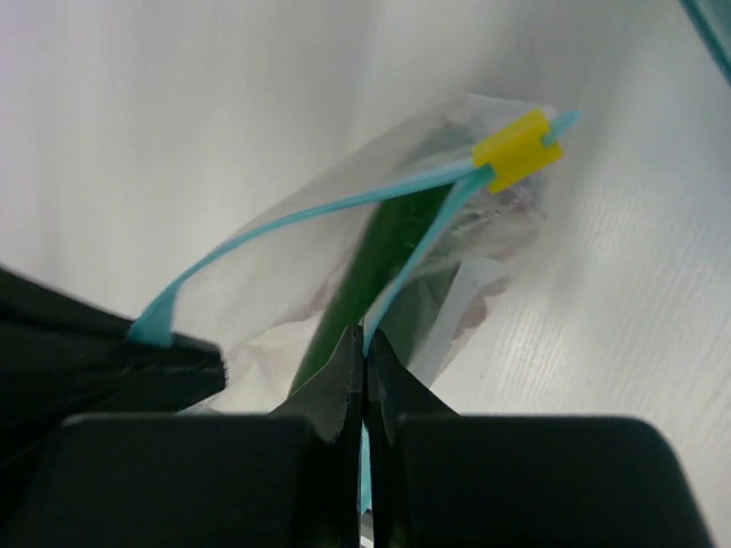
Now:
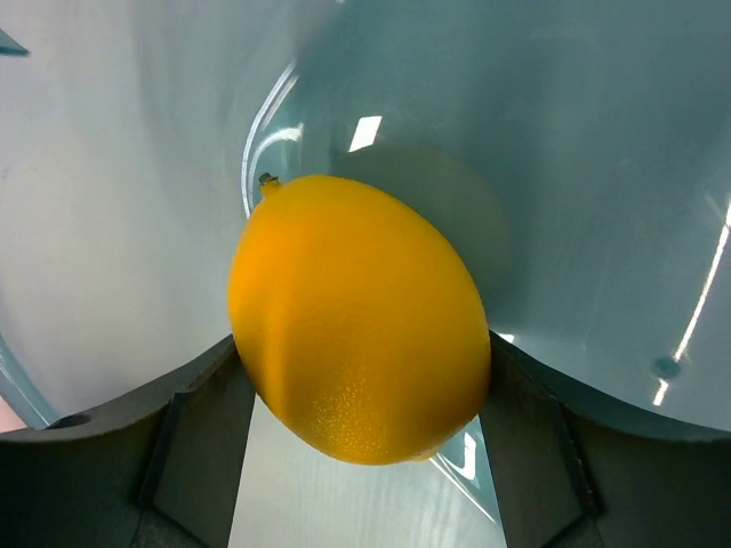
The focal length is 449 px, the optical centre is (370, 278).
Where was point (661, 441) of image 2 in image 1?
on the gripper
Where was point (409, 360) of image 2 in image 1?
out of view
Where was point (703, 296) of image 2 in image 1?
out of view
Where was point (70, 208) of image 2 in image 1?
out of view
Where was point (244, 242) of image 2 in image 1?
out of view
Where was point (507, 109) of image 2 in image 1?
out of view
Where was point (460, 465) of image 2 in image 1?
out of view
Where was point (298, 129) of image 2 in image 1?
out of view
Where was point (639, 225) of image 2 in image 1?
out of view
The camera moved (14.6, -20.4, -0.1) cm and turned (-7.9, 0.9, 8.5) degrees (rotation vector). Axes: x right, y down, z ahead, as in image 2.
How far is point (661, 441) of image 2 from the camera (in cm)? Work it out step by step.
In image 1: it moves with the camera, so can't triangulate
Depth ≈ 5.3 cm
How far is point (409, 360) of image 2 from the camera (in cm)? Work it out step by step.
In image 1: out of view, so can't triangulate
Depth ≈ 10.6 cm
